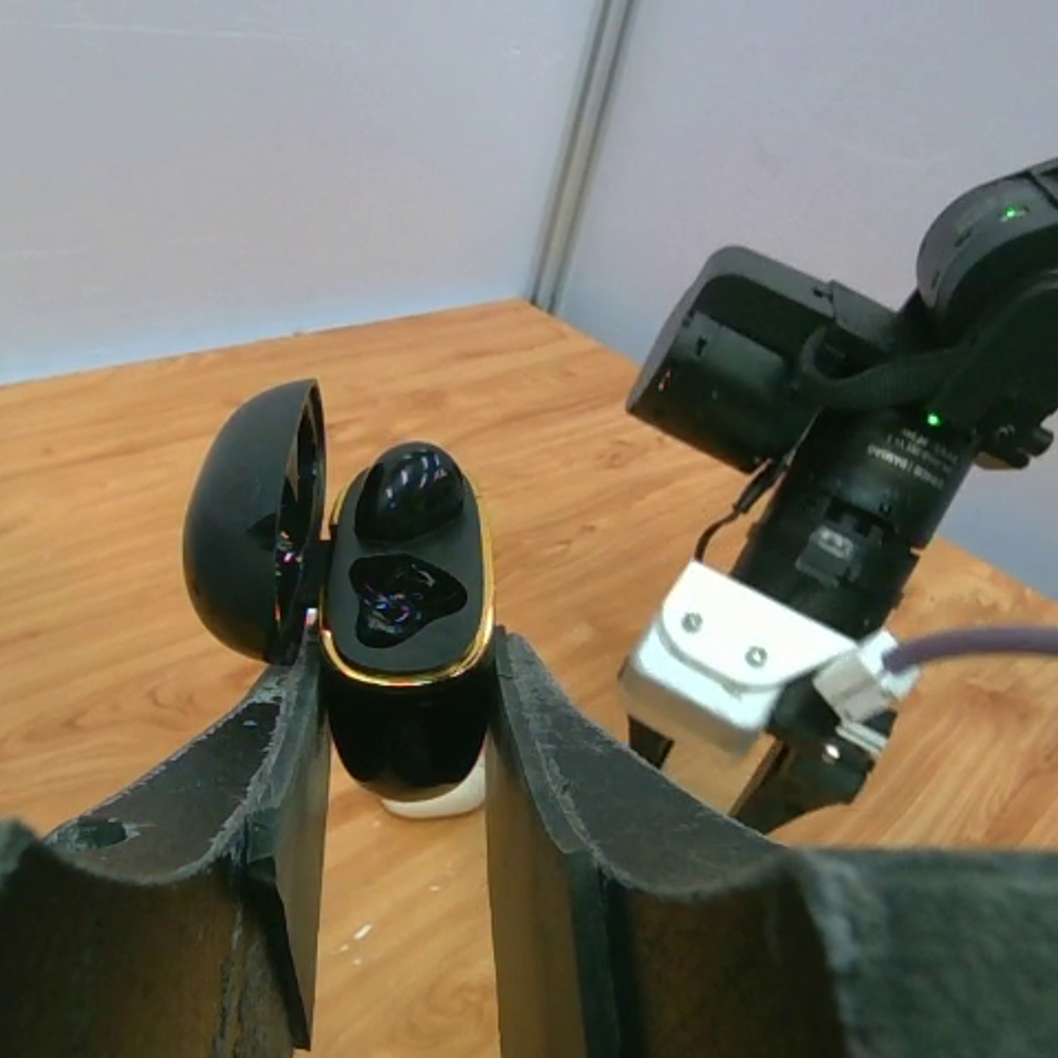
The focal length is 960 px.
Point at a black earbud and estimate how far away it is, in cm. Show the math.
Pixel: (408, 505)
Opposite edges: (360, 493), (463, 493)
Apparent span = 463 - 360 = 103 px
Real span: about 1.5 cm
Depth = focal length * real span / apparent span = 960 * 1.5 / 103 = 14.0 cm
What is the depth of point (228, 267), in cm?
77.8
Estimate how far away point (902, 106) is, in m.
0.72
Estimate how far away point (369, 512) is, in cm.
13.3
